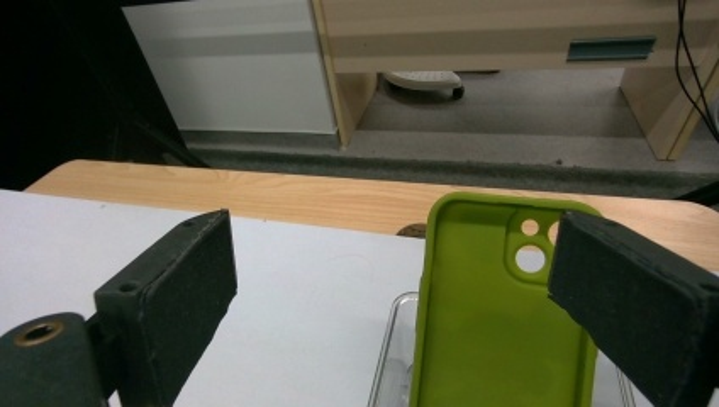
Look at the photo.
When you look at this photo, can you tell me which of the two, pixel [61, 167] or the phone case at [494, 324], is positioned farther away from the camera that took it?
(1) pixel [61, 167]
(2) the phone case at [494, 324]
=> 1
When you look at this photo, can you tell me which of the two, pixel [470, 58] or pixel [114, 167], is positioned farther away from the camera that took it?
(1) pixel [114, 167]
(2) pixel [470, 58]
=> 2
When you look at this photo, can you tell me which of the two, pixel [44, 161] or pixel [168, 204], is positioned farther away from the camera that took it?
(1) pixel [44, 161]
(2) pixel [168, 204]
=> 1
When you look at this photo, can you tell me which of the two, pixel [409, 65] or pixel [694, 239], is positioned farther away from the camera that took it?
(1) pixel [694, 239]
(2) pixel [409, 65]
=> 2
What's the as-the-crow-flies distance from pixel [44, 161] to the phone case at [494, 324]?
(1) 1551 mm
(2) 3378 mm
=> 1
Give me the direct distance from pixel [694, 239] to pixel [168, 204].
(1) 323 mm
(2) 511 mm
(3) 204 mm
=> 2
